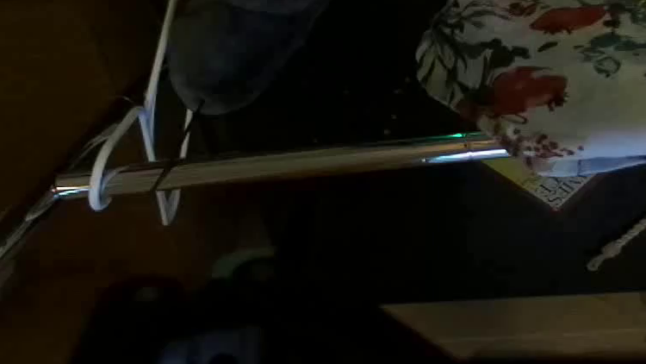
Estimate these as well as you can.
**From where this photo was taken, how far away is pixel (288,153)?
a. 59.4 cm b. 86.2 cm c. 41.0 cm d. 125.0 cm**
c

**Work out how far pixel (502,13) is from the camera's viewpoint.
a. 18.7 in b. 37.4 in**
a

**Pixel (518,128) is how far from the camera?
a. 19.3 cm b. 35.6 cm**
b

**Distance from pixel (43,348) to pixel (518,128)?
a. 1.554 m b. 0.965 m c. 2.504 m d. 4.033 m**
b

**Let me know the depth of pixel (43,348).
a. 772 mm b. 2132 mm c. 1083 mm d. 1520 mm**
c

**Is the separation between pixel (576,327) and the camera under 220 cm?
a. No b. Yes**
b

